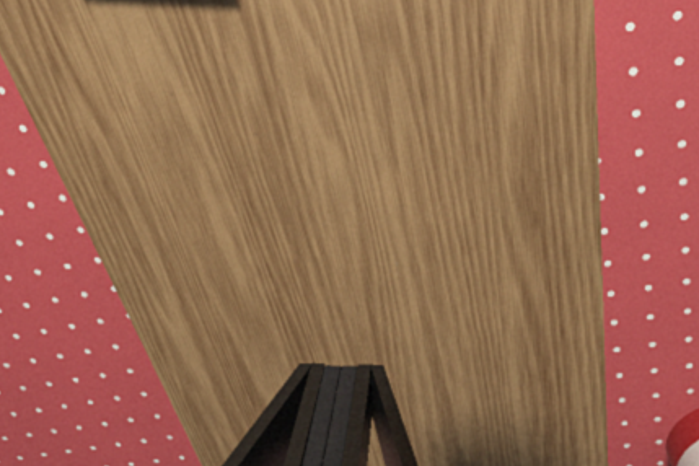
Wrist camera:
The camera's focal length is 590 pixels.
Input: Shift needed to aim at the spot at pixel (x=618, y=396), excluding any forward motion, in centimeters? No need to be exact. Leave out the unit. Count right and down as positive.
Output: [10, 13]
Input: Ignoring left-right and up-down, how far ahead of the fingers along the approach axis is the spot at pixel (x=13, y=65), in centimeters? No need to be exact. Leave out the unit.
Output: 15
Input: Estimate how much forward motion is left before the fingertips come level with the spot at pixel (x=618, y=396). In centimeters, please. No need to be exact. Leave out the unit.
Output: 14
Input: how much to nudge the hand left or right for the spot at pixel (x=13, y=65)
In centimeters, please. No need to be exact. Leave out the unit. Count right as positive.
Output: -13
